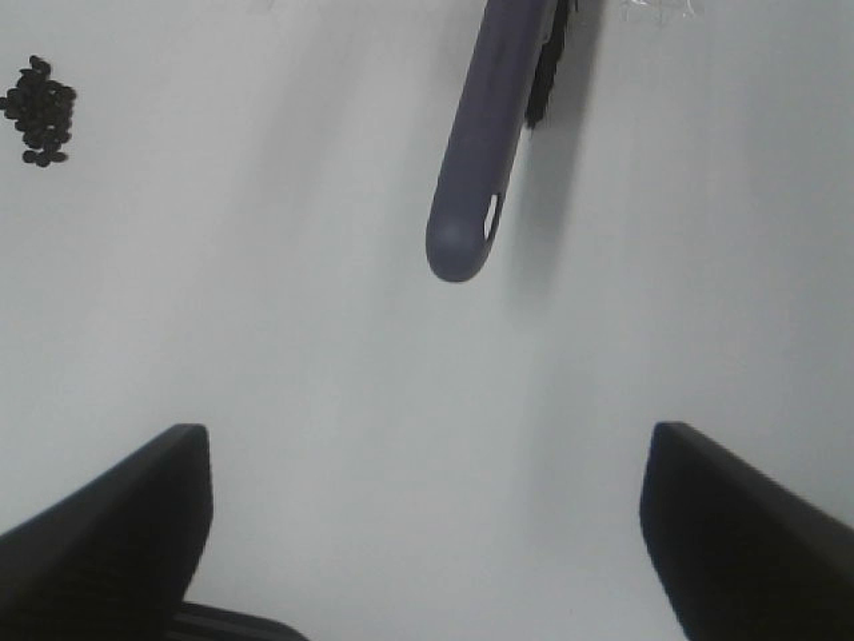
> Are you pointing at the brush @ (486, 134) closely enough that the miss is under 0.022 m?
No
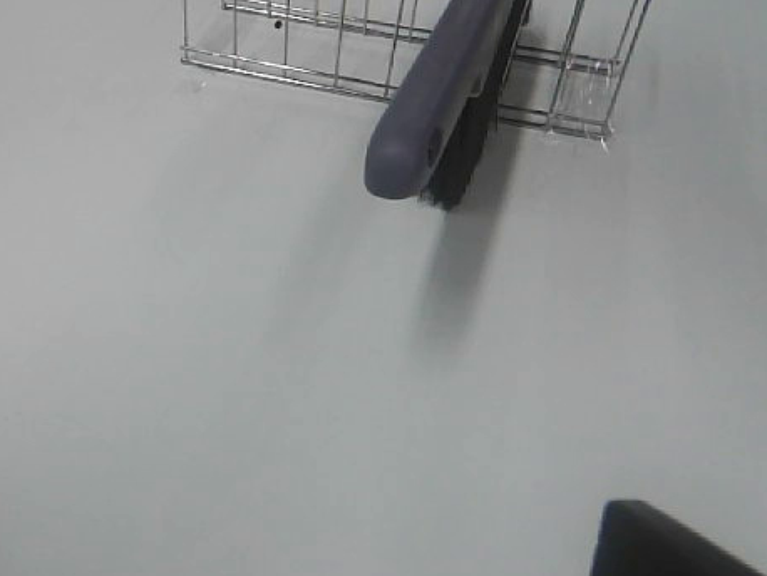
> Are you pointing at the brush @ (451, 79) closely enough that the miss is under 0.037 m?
No
